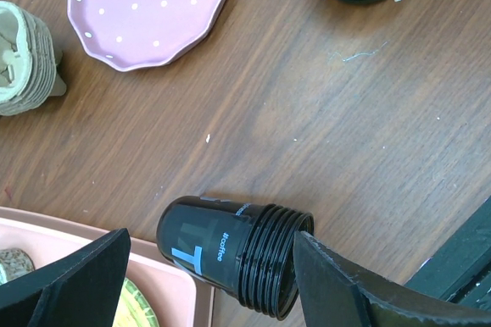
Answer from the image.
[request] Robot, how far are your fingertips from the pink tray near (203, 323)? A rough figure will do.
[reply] 21 centimetres
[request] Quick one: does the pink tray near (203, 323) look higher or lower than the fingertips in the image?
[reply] lower
